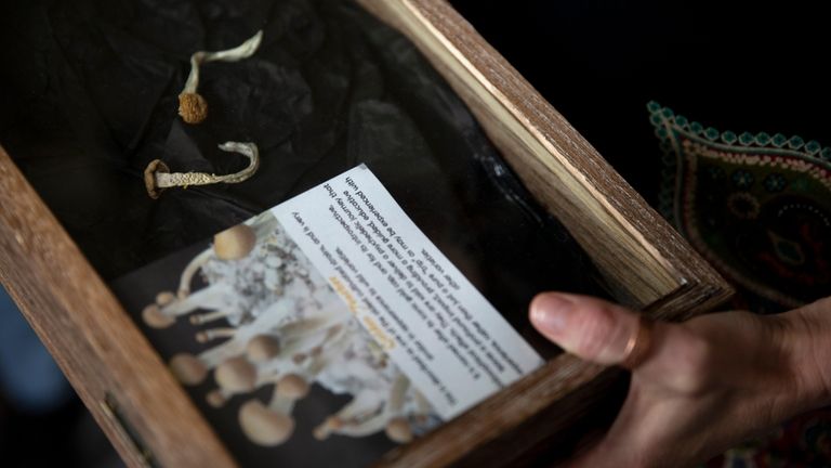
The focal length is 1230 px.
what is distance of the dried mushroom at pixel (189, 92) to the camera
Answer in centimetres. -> 59.0 cm
